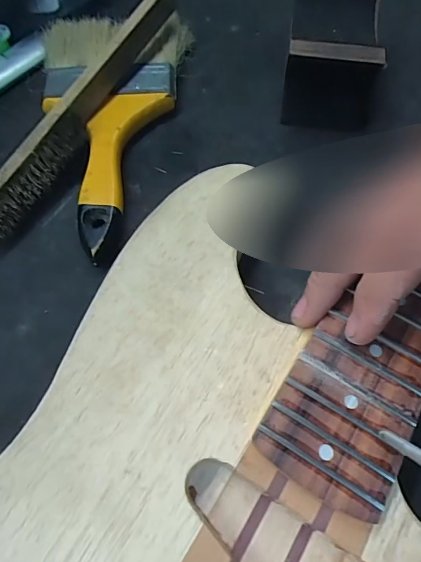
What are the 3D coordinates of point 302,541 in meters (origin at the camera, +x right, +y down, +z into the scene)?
(0.040, 0.112, 0.178)

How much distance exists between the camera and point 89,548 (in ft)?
0.535

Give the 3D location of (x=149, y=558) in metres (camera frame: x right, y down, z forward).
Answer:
(-0.023, 0.105, 0.160)

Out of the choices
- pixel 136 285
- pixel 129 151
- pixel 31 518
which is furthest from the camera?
pixel 129 151

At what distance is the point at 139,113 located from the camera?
300 mm

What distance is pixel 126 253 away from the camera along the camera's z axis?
22.2 cm

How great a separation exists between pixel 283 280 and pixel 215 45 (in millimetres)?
231

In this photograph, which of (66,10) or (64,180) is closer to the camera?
(64,180)

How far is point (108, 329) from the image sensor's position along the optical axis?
0.202 meters

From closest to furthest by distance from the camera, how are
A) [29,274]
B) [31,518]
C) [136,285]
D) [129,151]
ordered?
[31,518] < [136,285] < [29,274] < [129,151]

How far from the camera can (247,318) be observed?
204 millimetres

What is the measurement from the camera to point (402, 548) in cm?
15.9

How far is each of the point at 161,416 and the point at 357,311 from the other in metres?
0.097

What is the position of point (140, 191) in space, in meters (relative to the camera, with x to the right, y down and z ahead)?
(-0.048, -0.062, 0.286)

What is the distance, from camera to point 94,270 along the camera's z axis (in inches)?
10.13

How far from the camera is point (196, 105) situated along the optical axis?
0.324m

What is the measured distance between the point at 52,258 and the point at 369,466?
211 mm

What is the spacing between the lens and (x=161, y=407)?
186 millimetres

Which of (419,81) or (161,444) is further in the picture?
(419,81)

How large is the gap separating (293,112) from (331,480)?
251mm

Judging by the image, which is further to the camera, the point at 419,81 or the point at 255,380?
the point at 419,81

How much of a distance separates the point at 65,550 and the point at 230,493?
2.73 inches

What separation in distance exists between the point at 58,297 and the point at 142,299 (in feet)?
0.229
